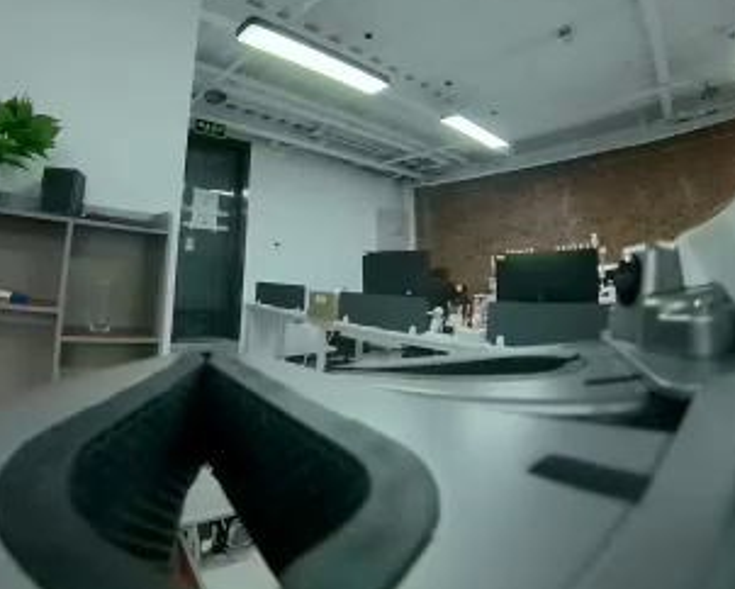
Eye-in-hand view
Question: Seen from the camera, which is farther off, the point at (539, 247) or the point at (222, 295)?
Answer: the point at (539, 247)

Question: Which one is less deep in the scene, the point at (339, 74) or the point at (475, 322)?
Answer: the point at (339, 74)

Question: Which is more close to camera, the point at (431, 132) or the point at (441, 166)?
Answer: the point at (431, 132)

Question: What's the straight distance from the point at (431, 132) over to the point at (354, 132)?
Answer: 1.02 metres

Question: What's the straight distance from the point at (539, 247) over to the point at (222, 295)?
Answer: 4.00 metres

